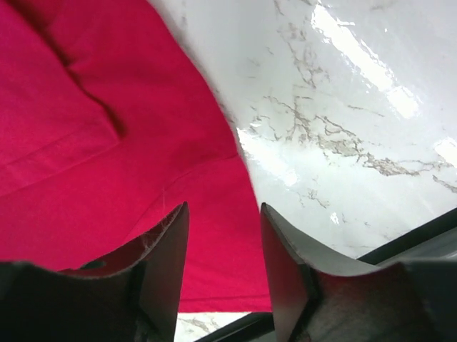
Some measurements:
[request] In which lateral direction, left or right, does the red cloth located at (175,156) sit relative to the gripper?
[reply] Looks like left.
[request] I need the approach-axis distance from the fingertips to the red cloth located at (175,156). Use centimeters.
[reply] Still 5.3 centimeters.
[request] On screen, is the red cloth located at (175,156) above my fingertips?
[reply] Yes.
